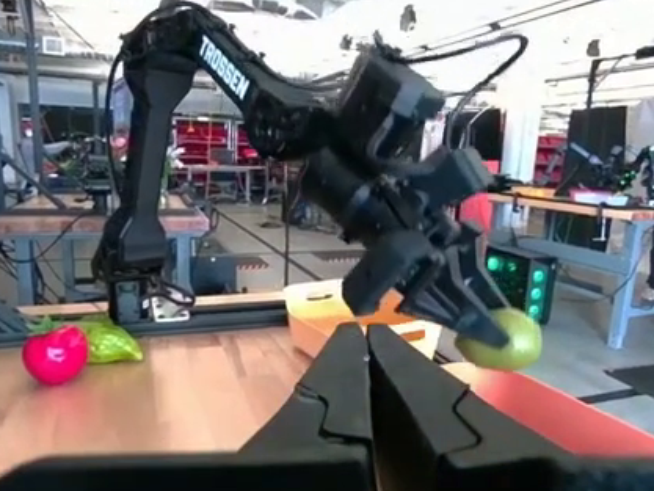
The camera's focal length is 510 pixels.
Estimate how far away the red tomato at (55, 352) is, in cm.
56.7
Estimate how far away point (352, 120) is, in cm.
38.6
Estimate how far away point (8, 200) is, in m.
2.658
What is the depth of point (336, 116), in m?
0.396
